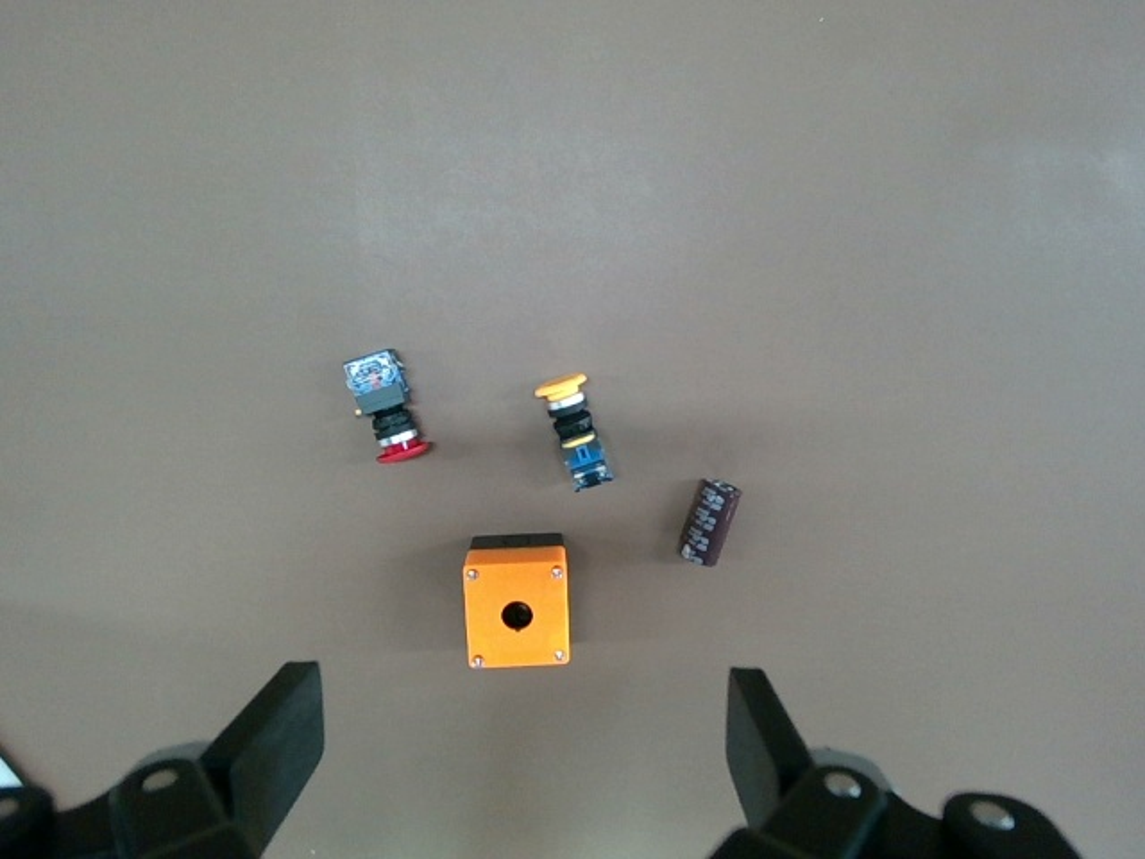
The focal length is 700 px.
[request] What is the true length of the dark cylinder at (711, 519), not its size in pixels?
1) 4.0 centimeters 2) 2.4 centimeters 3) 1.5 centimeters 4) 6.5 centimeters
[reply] 4)
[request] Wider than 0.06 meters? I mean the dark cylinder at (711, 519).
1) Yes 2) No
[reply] 2)
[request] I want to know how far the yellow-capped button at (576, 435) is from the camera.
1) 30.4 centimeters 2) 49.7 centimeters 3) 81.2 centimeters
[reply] 2)
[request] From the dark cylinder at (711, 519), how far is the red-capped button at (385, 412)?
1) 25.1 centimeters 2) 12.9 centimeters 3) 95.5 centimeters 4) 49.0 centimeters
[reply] 1)
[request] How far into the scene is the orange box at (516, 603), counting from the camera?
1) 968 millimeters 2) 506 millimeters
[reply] 2)
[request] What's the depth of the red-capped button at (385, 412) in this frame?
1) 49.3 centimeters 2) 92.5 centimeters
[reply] 1)
